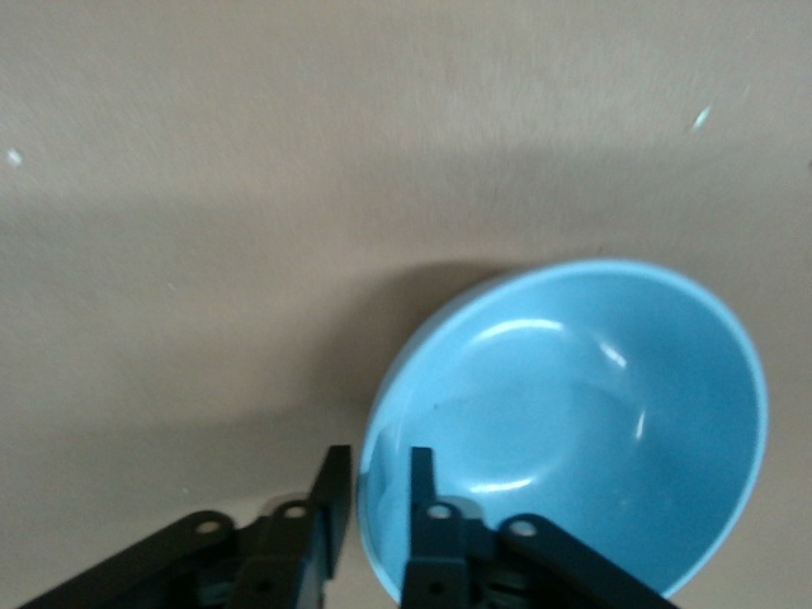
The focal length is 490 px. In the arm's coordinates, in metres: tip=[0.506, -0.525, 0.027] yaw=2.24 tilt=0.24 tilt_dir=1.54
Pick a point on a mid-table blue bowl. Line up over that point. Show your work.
Mid-table blue bowl: pixel (571, 412)
Spot straight below the gripper: (379, 495)
Error right in the picture ≈ 0.077 m
Error up in the picture ≈ 0.015 m
Picture right, in the arm's axes = (cos(yaw), sin(yaw)) = (cos(2.24), sin(2.24)) = (-0.620, 0.784)
Picture up, in the arm's axes = (-sin(yaw), cos(yaw)) = (-0.784, -0.620)
Move = error right · picture right + error up · picture up = 0.077 · (-0.620, 0.784) + 0.015 · (-0.784, -0.620) = (-0.059, 0.051) m
New position = tip + move = (0.506, -0.525) + (-0.059, 0.051) = (0.447, -0.474) m
Length of the move = √((-0.059)² + 0.051²) = 0.078 m
Lined up to begin with (within 0.02 m)? 0.078 ≥ 0.02, so no
